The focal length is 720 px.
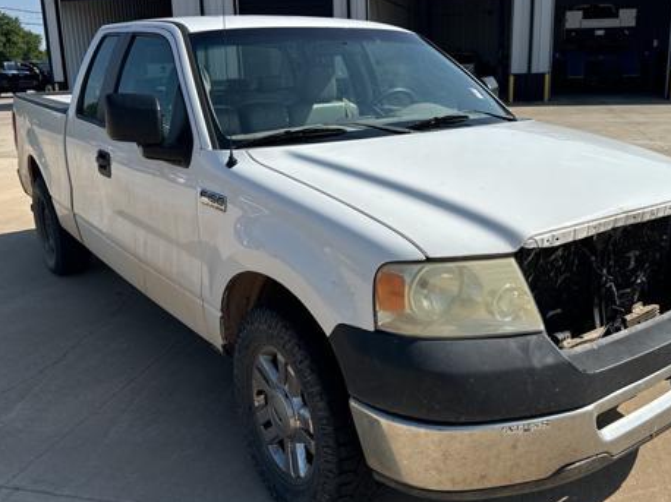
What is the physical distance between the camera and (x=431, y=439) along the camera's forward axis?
2.04m

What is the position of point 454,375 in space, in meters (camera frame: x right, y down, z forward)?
(0.33, 0.34, 1.98)

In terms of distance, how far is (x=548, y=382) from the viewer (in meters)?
2.02

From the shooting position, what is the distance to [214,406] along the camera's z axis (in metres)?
3.60

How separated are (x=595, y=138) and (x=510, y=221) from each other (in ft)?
5.15

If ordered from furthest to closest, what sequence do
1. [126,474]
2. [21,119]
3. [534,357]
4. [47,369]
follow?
[21,119] → [47,369] → [126,474] → [534,357]

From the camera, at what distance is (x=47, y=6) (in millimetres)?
26739

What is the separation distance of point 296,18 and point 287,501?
254 centimetres

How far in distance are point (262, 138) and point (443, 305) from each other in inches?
50.8

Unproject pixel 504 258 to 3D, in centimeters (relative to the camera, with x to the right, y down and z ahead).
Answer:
(49, 2, 206)

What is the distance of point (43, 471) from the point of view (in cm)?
310

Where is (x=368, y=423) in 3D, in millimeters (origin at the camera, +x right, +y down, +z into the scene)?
(99, 516, 2161)

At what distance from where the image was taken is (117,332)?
4570 millimetres

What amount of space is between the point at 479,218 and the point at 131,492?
181 centimetres

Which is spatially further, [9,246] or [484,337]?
[9,246]

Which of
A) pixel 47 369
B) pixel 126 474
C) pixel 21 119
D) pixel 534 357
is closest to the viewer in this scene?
pixel 534 357

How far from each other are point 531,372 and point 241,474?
149 cm

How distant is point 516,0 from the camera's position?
75.2ft

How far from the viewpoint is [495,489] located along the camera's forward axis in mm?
2099

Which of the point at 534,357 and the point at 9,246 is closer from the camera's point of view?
the point at 534,357

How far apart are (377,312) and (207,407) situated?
5.86 ft

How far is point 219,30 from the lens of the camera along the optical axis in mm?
3488

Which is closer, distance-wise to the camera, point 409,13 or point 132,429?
point 132,429
